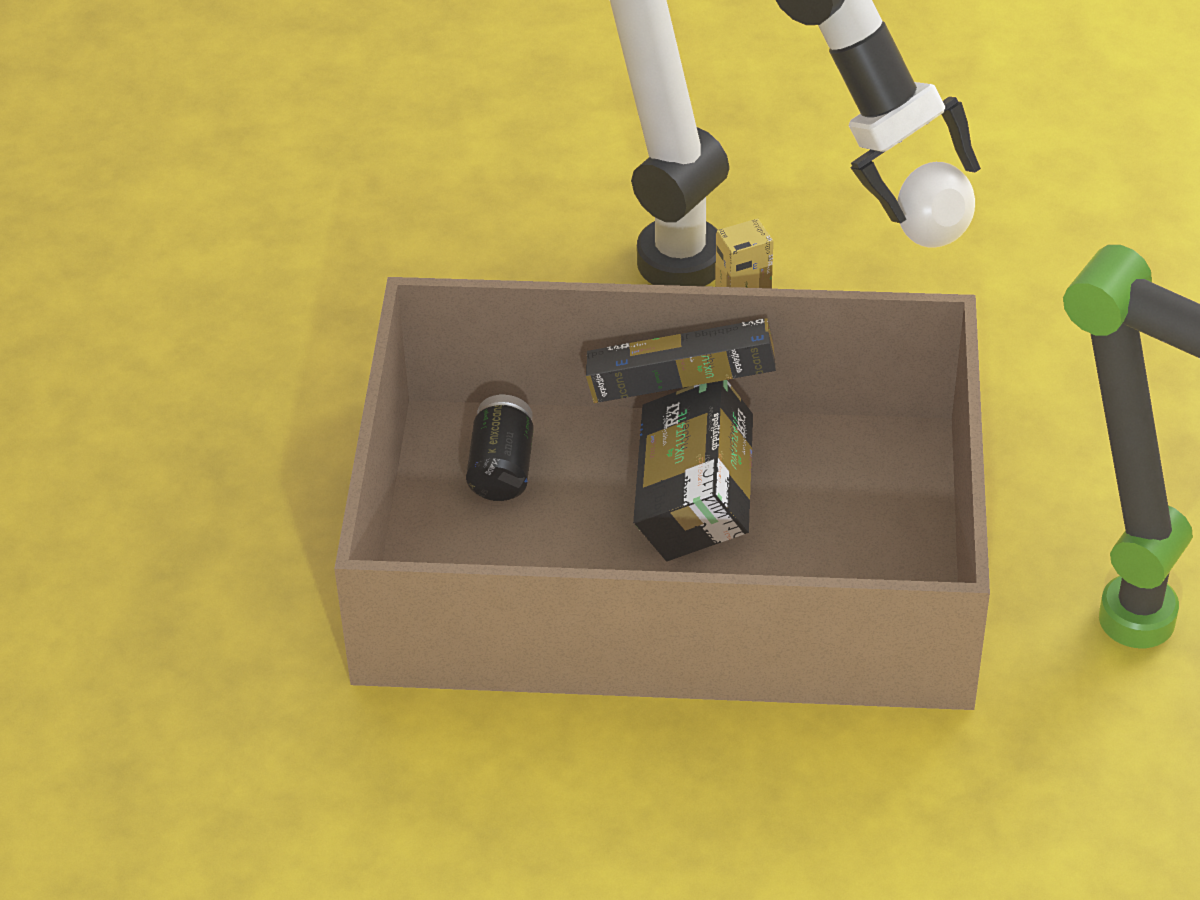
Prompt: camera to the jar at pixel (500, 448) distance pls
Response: 267 cm

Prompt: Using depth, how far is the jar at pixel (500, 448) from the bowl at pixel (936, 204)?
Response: 50 cm

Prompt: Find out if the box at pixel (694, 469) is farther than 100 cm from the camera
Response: yes

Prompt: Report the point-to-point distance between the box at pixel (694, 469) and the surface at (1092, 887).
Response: 57 cm

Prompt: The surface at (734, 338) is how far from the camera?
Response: 265 cm

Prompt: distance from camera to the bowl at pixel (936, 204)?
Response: 261 cm

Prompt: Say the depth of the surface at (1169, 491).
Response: 270 cm

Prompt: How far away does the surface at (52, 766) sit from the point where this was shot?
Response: 248 cm

